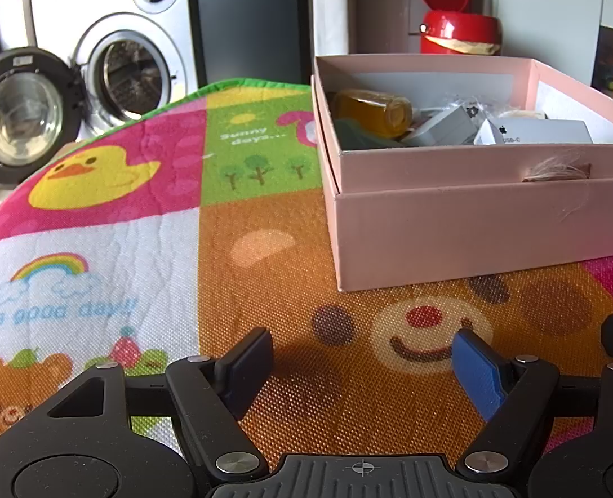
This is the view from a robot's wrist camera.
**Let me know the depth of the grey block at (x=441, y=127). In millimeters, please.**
It's about 262 millimeters away.

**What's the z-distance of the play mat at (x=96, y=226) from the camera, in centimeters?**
Approximately 25.9 centimeters.

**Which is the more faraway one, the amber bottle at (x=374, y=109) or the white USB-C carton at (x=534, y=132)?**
The amber bottle is the more distant one.

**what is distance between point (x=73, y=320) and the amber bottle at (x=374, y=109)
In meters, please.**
They're about 0.229 meters apart.

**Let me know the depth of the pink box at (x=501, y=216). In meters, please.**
About 0.172 meters from the camera.

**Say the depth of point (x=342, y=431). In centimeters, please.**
Around 13.8 centimeters.

